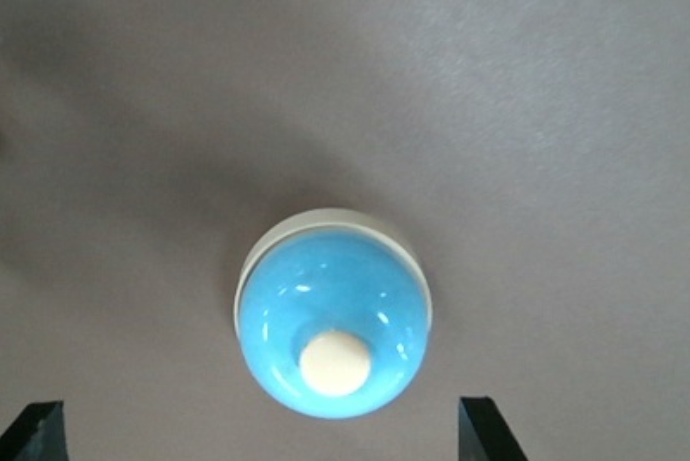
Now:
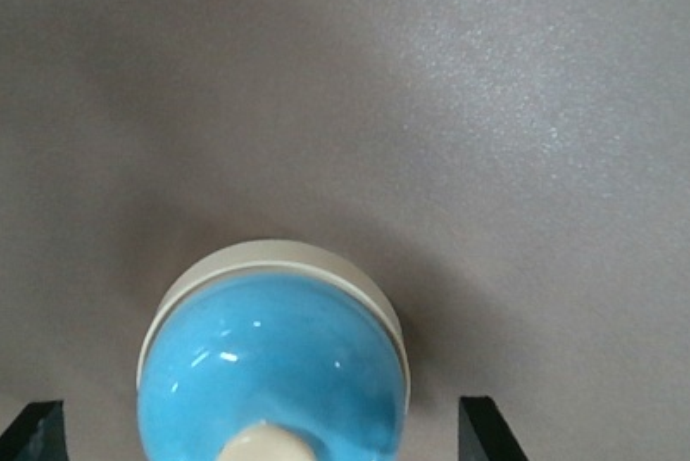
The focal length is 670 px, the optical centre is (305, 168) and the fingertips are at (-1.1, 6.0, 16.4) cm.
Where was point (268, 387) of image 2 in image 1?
[334, 306]
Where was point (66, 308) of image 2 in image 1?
[177, 262]
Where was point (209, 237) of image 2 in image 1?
[282, 208]
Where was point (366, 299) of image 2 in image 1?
[402, 250]
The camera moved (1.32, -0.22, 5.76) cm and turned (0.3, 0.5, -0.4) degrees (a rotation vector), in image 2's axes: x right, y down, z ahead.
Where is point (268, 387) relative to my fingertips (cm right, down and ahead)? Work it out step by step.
Match in image 1: (334, 306)
Lens distortion: small
With the camera's turn undone = (334, 306) rotated by (-0.3, -0.5, 0.4) degrees = (327, 310)
Parallax in y = 310 − 387 = -77 px
Pixels from centre = 310 − 168 = 142 px
Depth = (focal length × move down − pixels from centre × move ahead) ÷ parallax = (670 × (-0.22) − 142 × 5.76) ÷ (-77) = (-147.4 − 817.92) ÷ (-77) = -965.32 ÷ (-77) = 12.5 cm
Right of the camera = (x − centre x) × depth ÷ focal length = (268 − 305) × 12.5 ÷ 670 = -0.7 cm
Down from the camera = (y − centre y) × depth ÷ focal length = (387 − 168) × 12.5 ÷ 670 = 4.1 cm
From the fingertips = (right, down, depth) − fingertips = (-0.7, 4.1, 12.5) − (-1.1, 6.0, 16.4) = (0.4, -1.9, -3.9) cm
Between the fingers? no
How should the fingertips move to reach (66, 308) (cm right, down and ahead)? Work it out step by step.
Match in image 1: (177, 262)
Lens distortion: small
With the camera's turn undone = (177, 262) rotated by (-0.3, -0.5, 0.4) degrees = (170, 265)
Parallax in x = 170 − 66 = 104 px
Pixels from centre = 170 − 305 = -135 px
Depth = (focal length × move right − pixels from centre × move ahead) ÷ parallax = (670 × 1.32 − (-135) × 5.76) ÷ 104 = (884.4 − (-777.6)) ÷ 104 = 1662 ÷ 104 = 16.0 cm
Right of the camera = (x − centre x) × depth ÷ focal length = (66 − 305) × 16.0 ÷ 670 = -5.7 cm
Down from the camera = (y − centre y) × depth ÷ focal length = (308 − 168) × 16.0 ÷ 670 = 3.3 cm
From the fingertips = (right, down, depth) − fingertips = (-5.7, 3.3, 16.0) − (-1.1, 6.0, 16.4) = (-4.6, -2.7, -0.4) cm
Between the fingers? no
